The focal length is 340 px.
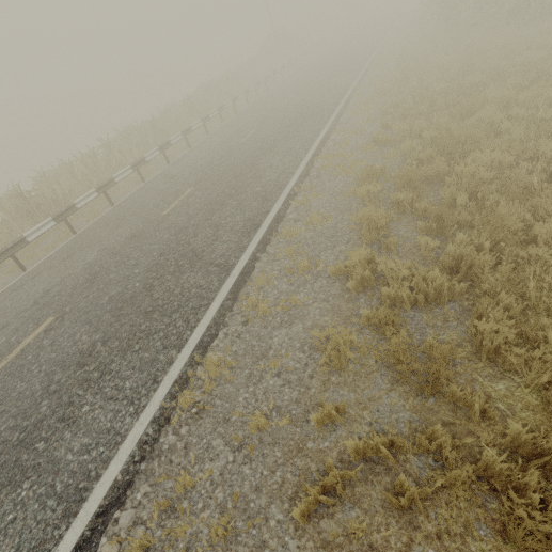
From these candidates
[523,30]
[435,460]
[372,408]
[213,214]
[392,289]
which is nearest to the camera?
[435,460]

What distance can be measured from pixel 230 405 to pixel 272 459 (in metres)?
0.92

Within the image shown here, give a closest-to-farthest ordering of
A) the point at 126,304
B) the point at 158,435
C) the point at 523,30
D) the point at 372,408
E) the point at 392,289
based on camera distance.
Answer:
the point at 372,408
the point at 158,435
the point at 392,289
the point at 126,304
the point at 523,30

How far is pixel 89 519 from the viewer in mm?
3601

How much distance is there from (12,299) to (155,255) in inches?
155

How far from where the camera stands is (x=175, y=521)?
3.50m

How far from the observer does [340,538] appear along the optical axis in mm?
3037

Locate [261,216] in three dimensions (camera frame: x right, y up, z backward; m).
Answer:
(-0.37, 1.43, -8.02)

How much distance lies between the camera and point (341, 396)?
4049mm

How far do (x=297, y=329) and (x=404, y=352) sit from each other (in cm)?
161

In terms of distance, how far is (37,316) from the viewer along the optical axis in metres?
7.08

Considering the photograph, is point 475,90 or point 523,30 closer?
point 475,90

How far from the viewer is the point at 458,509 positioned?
9.85 ft

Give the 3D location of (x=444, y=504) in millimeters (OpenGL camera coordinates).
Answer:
(1379, -1866, -2955)

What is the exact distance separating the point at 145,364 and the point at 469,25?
24728 millimetres

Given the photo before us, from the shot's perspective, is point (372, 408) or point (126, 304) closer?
point (372, 408)

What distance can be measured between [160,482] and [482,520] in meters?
3.09

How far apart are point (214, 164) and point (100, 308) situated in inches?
296

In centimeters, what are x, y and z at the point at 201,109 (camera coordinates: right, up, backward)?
(-481, 1071, -2122)

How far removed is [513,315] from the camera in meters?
4.21

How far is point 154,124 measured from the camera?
18794 mm

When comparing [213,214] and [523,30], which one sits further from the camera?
[523,30]
